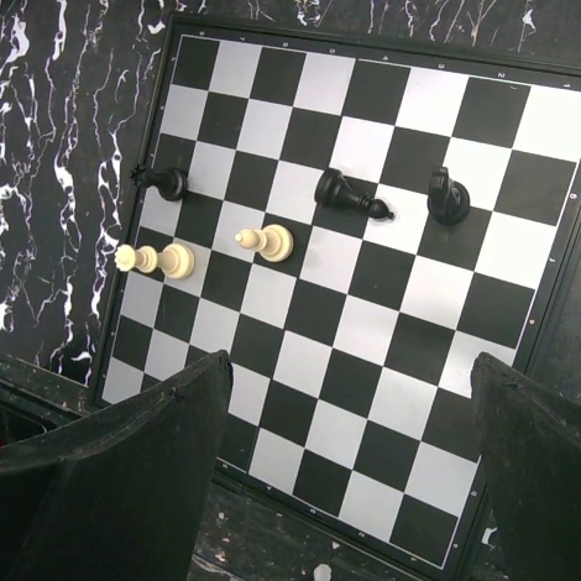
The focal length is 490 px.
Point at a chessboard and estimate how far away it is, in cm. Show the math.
Position in the image: (354, 339)
Opposite edges: (285, 504), (399, 49)
Size in pixels = sqrt((399 - 285)**2 + (504 - 49)**2) = 469 px
Actual size ~ 30.3 cm
Depth = focal length * actual size / size in pixels = 490 * 30.3 / 469 = 31.7 cm
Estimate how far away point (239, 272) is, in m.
0.34
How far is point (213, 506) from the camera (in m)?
0.38
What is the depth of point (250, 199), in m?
0.33
